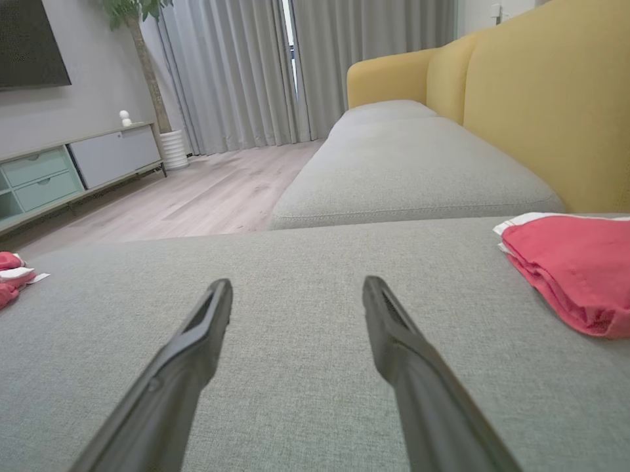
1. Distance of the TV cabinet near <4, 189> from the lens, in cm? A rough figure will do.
roughly 170 cm
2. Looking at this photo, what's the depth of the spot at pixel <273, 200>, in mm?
roughly 1907 mm
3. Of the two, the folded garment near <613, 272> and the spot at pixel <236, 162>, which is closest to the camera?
the folded garment near <613, 272>
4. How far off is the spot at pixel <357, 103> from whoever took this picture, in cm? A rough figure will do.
roughly 277 cm
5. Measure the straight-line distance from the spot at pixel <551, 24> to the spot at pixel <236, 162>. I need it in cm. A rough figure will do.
roughly 280 cm
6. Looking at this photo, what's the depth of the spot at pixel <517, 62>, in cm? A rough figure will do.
roughly 88 cm
